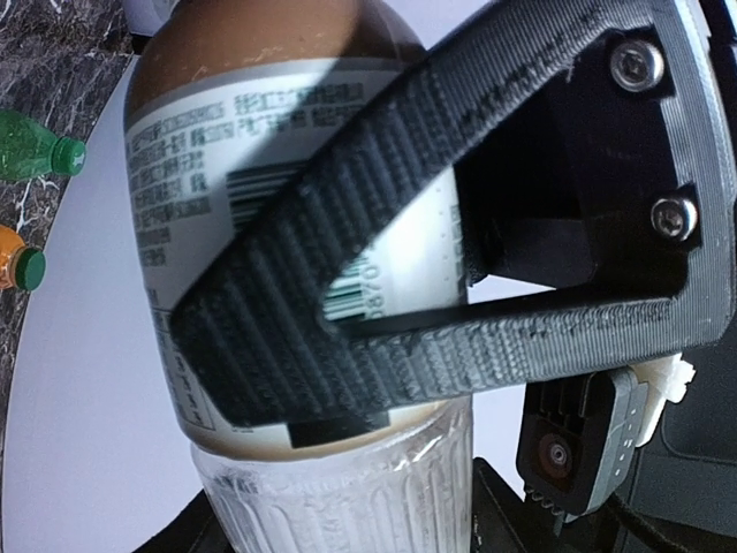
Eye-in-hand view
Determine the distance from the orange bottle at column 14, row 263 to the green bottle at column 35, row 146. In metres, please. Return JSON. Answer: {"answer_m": 0.111}
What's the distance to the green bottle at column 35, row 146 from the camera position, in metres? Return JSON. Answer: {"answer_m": 0.230}
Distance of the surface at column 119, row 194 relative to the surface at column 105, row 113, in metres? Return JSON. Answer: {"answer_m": 0.158}
